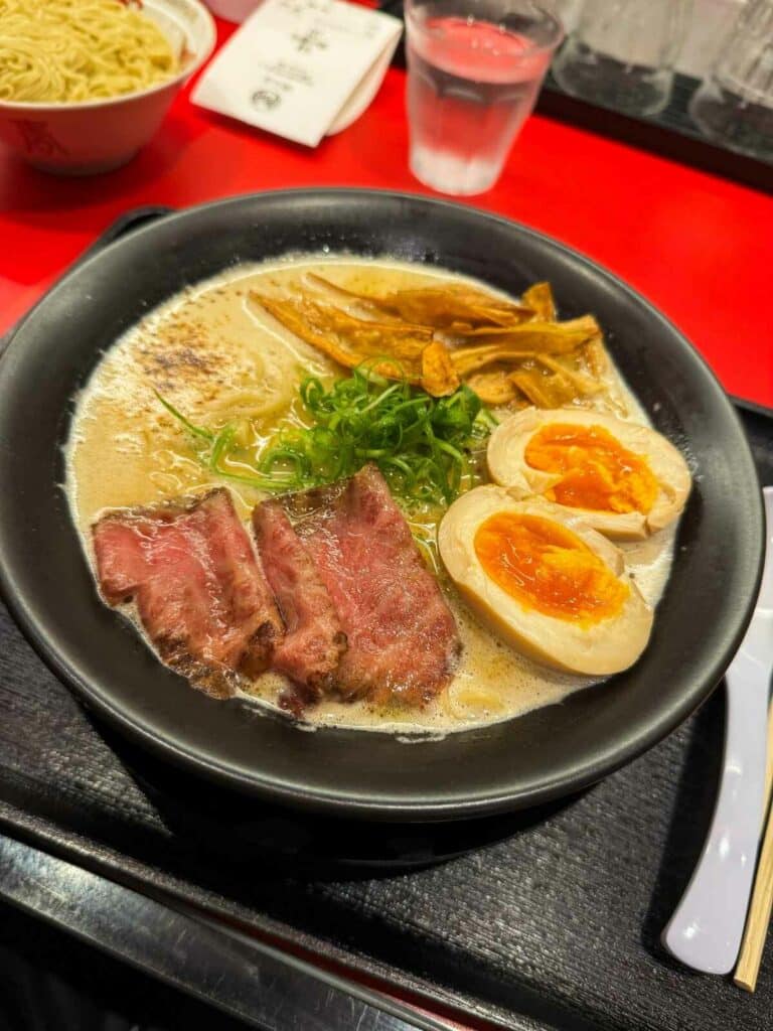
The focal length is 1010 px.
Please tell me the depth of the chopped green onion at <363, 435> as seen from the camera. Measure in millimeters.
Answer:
269 millimeters
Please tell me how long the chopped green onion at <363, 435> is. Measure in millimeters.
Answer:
79 millimeters
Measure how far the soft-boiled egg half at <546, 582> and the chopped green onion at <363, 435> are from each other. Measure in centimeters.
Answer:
6.3 centimeters
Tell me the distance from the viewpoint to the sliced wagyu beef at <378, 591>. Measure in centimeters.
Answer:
24.2 centimeters
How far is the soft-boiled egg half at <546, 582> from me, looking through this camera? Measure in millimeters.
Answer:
245 millimeters
